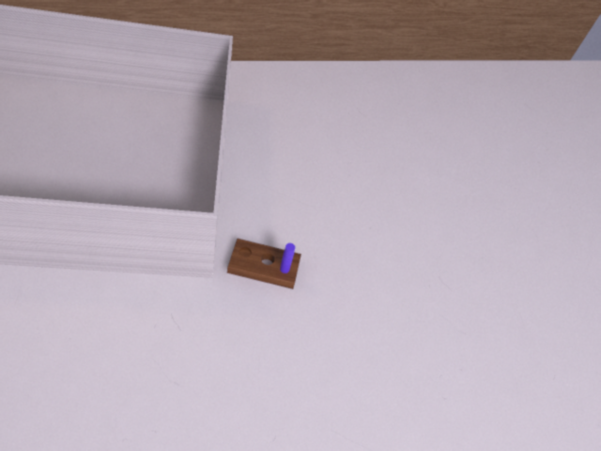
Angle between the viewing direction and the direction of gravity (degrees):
40 degrees
